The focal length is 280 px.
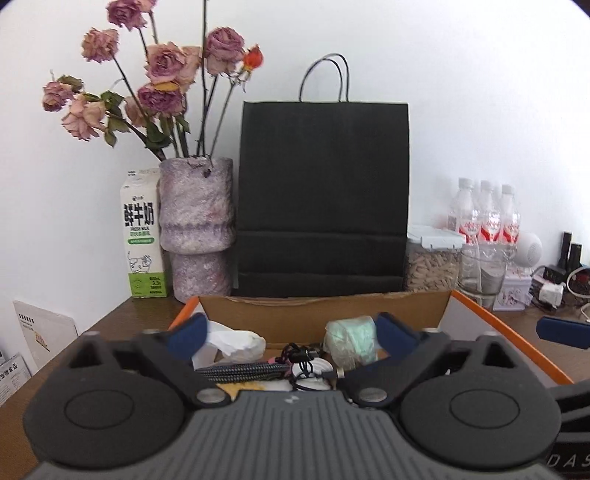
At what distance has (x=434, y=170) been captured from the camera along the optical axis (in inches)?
18.75

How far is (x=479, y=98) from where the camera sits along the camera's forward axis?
1.411 ft

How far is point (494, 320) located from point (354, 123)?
32.1cm

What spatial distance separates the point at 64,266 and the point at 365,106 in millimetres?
816

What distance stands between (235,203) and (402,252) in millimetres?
280

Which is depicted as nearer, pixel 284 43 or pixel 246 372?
pixel 246 372

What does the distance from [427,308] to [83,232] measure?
29.35 inches

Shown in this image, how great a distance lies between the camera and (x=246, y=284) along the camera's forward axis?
422 mm

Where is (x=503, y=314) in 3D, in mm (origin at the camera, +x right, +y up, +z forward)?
(375, -120, 372)

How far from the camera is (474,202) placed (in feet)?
1.485

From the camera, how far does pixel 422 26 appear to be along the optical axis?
40.3 centimetres

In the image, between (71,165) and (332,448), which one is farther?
(71,165)

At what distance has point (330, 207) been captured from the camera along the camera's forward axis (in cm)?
39.6

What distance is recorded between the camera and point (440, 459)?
0.115 feet

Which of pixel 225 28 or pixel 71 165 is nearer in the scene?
pixel 225 28

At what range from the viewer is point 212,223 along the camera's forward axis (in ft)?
1.340

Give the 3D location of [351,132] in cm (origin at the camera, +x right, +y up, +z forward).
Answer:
(8.5, 16.7, 37.2)
